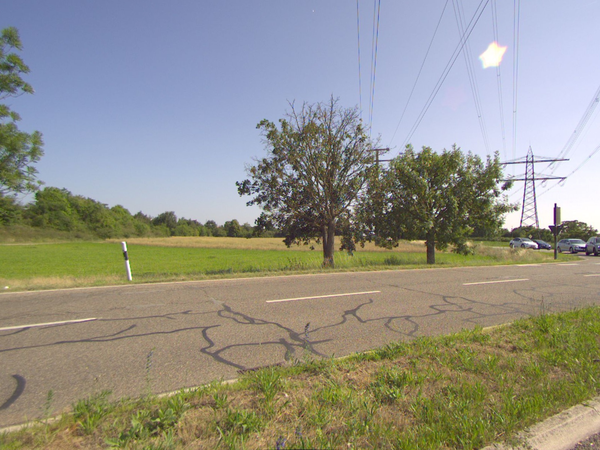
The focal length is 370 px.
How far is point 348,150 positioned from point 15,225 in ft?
211

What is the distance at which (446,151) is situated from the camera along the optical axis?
1691 centimetres

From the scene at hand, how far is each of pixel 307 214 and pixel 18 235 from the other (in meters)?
53.2

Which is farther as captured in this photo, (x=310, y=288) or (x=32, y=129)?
(x=32, y=129)

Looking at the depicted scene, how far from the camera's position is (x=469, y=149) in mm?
17566

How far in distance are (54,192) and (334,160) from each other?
7300cm

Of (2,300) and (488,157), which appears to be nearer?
(2,300)

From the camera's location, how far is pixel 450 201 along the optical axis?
16912 millimetres

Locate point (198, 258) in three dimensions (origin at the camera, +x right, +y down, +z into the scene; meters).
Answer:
(-7.31, 2.33, 26.67)

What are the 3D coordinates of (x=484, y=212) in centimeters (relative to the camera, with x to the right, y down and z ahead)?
(882, -59, 1757)

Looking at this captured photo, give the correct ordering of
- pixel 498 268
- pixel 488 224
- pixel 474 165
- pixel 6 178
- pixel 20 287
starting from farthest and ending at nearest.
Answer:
pixel 488 224 → pixel 474 165 → pixel 498 268 → pixel 6 178 → pixel 20 287

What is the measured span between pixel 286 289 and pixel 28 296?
512cm

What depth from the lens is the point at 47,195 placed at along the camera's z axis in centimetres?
7058

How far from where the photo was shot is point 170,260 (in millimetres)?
24247

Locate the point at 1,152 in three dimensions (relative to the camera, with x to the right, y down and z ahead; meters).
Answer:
(-8.24, -1.92, 10.30)

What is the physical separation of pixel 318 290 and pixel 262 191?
889 cm

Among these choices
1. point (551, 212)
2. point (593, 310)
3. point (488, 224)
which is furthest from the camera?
point (551, 212)

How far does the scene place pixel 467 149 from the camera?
57.7 feet

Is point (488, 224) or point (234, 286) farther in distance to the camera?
point (488, 224)

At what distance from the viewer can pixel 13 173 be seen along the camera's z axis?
1002 centimetres

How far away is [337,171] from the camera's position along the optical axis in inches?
727

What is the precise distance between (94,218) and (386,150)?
3152 inches

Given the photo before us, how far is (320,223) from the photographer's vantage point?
16336 millimetres
